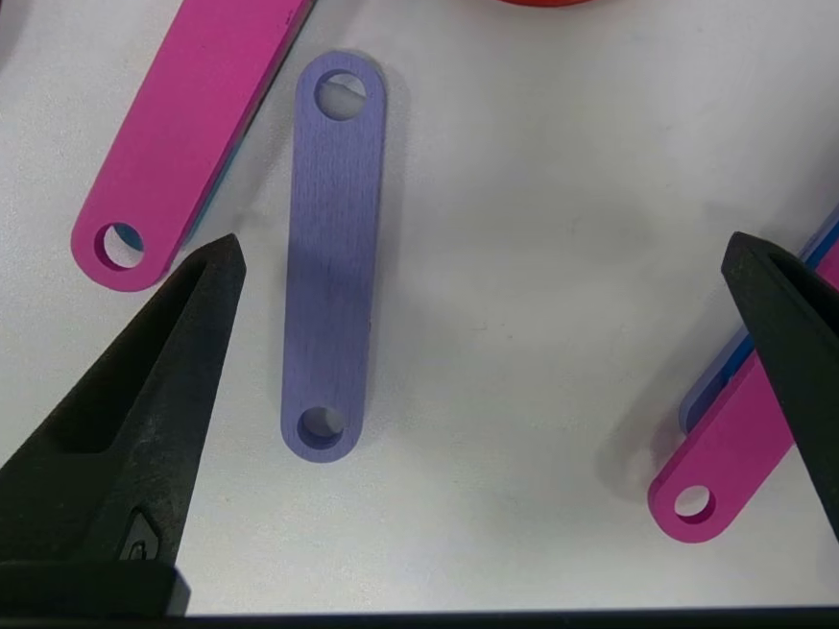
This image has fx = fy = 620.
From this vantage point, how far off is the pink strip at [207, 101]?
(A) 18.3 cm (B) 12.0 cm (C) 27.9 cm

B

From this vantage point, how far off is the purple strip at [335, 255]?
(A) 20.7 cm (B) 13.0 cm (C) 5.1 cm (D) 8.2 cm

B

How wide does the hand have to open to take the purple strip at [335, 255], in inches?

0.7 in

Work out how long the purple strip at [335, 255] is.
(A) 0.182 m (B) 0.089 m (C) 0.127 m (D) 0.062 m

B

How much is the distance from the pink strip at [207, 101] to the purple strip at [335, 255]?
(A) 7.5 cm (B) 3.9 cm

B

